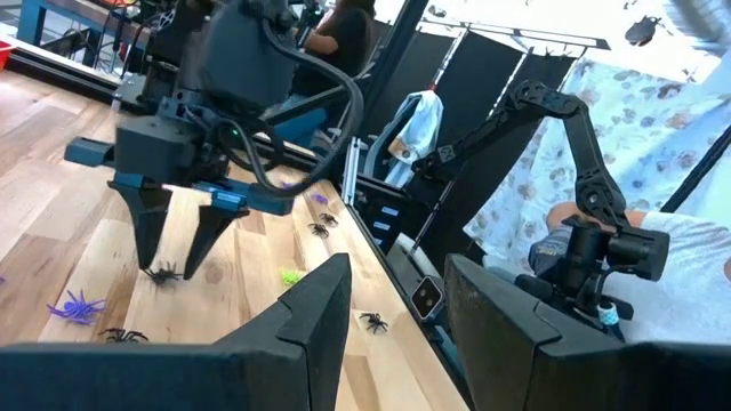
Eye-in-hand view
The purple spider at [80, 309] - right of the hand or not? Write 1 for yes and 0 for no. 0
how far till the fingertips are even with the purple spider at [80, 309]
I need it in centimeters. 13.1 centimeters or so.
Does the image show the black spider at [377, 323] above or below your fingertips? In the image, the black spider at [377, 323] is below the fingertips.
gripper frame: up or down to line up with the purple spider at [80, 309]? Move the gripper down.
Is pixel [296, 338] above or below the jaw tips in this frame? Pixel [296, 338] appears below the jaw tips in the frame.
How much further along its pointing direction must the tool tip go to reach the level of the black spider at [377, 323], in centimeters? 26.5 centimeters more.
